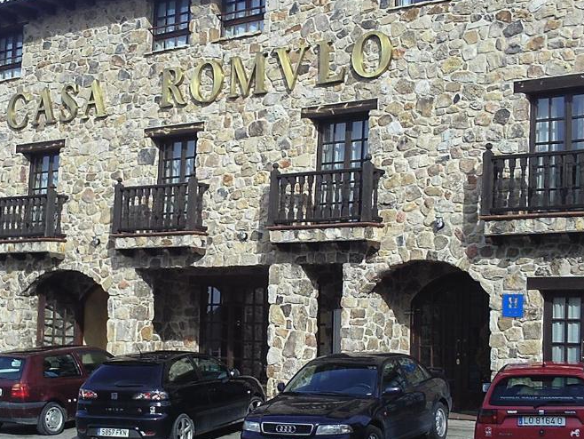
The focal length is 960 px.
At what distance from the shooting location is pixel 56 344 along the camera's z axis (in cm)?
2469

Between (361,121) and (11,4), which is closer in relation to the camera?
(361,121)

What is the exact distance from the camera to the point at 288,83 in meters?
20.4

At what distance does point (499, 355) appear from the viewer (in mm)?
17444

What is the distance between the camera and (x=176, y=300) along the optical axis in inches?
926

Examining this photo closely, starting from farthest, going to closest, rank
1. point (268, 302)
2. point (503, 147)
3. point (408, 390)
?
point (268, 302) > point (503, 147) > point (408, 390)

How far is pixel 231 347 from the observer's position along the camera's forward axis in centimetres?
2326

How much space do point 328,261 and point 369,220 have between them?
1.38m

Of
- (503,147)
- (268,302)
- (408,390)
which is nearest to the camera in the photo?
(408,390)

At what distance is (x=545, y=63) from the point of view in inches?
702

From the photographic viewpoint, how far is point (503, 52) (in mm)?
18260

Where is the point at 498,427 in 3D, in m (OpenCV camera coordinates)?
(2.50, 2.51, 11.76)

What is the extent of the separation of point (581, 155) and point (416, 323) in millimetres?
5168

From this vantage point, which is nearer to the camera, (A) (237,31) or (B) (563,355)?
(B) (563,355)

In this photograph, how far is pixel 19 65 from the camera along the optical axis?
81.9 ft

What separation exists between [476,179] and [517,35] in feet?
9.06

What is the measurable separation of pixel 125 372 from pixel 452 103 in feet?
26.6

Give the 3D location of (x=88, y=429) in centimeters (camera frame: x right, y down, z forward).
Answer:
(-326, 337, 1518)

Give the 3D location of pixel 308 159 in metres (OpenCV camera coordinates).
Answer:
(0.34, -1.25, 20.06)

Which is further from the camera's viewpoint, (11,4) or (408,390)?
(11,4)

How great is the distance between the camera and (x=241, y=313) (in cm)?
2329

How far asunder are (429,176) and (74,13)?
10.7 metres

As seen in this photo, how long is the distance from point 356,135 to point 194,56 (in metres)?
4.53
